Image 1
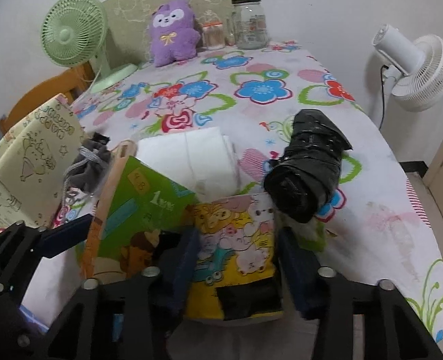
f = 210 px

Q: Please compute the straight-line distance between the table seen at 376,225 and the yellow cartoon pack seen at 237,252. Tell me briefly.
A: roughly 10.2 cm
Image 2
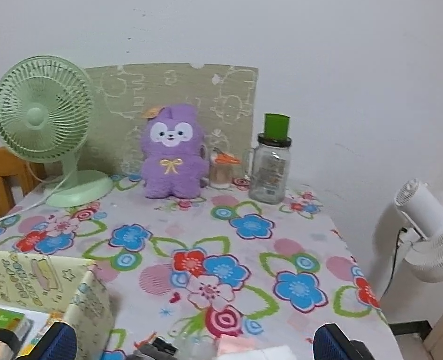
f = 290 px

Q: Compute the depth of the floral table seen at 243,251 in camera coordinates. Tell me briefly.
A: 45.0 cm, roughly.
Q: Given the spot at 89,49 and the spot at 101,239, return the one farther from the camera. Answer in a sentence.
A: The spot at 89,49 is farther.
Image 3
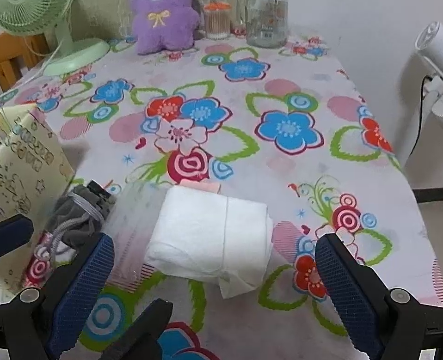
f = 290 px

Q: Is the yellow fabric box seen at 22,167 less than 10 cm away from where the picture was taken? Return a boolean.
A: false
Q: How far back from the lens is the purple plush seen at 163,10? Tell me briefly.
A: Roughly 47.2 cm.
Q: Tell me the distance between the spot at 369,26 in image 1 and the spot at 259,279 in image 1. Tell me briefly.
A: Roughly 79.1 cm in a straight line.
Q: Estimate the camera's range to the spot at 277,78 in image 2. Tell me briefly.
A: Close to 66.2 cm.
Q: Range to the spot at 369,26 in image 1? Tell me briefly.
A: Depth: 41.7 cm.
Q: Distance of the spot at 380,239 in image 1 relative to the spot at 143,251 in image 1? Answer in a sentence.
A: My estimate is 15.0 cm.
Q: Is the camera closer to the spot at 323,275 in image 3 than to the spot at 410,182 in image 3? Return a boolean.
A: true
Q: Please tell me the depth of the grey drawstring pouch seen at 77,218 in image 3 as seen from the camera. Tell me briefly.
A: About 21.2 cm.
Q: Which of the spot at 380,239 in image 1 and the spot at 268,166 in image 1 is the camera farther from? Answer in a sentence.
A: I'd go with the spot at 268,166 in image 1.
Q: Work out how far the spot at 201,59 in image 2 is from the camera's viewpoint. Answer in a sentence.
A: I'd estimate 64.0 cm.
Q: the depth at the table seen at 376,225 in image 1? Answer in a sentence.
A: The depth is 11.6 cm.
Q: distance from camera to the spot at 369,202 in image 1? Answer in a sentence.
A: Its depth is about 12.9 cm.
